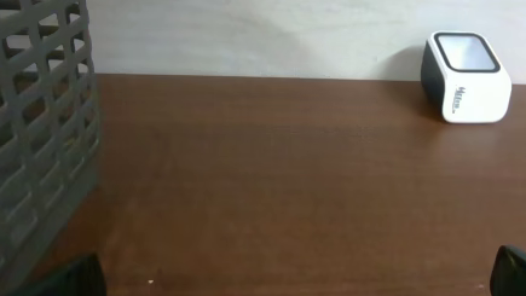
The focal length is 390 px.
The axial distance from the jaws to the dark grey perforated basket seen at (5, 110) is 0.139 m.
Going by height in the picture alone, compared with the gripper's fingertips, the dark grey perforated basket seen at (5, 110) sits higher.
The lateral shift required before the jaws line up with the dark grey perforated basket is 0.174 m left.
